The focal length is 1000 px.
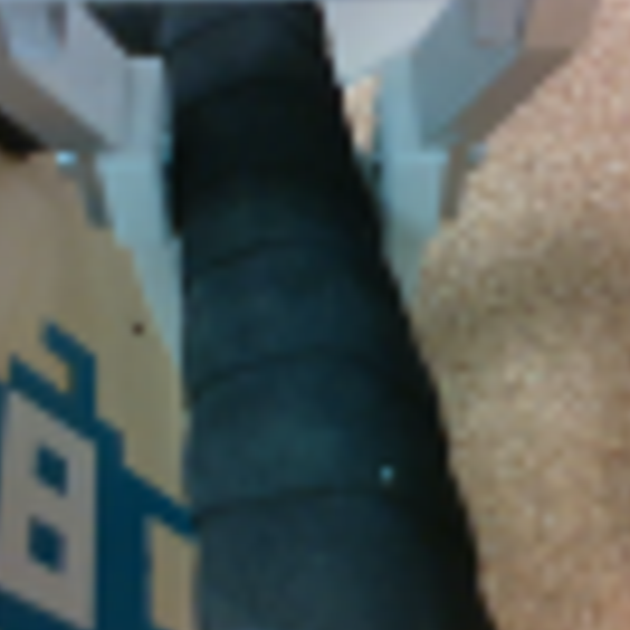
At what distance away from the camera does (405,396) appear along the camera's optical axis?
0.400 ft

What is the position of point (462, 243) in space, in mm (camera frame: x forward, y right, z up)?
(328, 48, 23)

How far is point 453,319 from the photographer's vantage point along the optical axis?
0.312 metres

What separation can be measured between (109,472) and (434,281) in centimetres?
16.4

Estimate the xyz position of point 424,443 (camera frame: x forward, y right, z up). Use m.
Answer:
(0.120, 0.013, -0.015)

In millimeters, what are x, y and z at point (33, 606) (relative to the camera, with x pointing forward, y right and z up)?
(152, -42, -44)

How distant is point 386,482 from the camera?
113mm

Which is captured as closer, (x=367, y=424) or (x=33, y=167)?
(x=367, y=424)

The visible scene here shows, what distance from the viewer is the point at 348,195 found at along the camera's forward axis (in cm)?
15.0

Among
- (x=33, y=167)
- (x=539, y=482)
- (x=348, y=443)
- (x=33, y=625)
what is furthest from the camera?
(x=539, y=482)

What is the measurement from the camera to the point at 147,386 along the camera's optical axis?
0.212 meters

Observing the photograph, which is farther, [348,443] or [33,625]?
[33,625]

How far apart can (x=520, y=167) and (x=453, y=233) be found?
0.104 ft

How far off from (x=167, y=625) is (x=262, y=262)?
8.0cm

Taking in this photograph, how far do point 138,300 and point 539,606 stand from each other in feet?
0.401

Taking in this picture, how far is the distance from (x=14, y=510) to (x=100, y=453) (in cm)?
3.0

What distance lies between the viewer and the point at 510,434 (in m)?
0.278

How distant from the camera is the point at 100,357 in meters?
0.199

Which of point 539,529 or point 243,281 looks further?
point 539,529

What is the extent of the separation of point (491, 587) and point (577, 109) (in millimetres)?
165

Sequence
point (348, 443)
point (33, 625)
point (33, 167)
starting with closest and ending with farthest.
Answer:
point (348, 443) < point (33, 625) < point (33, 167)

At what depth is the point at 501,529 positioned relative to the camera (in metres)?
0.263

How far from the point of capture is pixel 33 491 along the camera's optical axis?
16.3 centimetres
